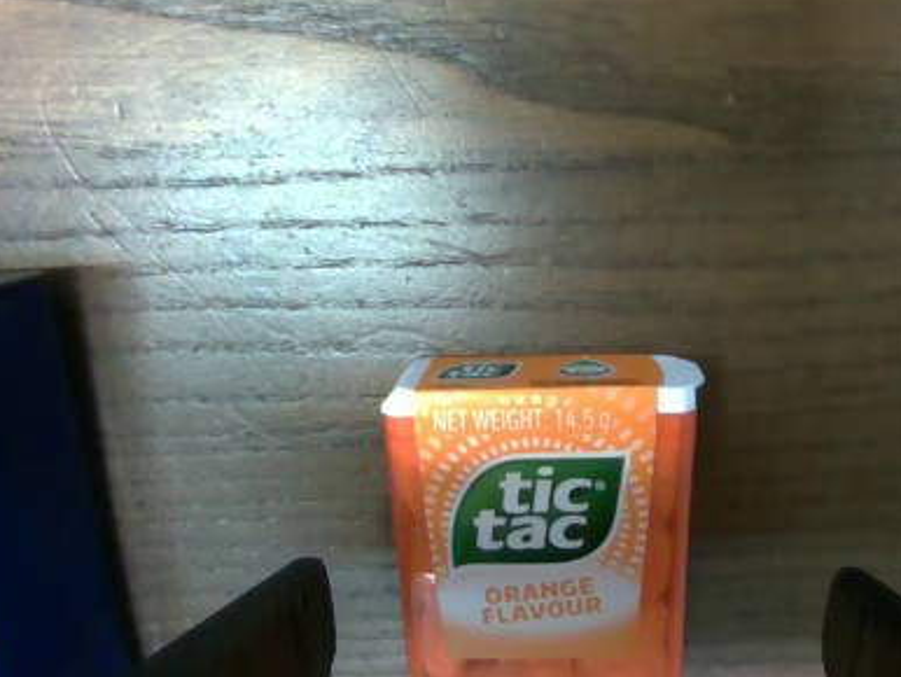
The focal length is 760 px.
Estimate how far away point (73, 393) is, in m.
0.103
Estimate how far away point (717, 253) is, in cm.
10.2
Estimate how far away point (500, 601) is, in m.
0.093
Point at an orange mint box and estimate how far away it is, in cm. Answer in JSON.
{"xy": [540, 444], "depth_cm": 9.0}
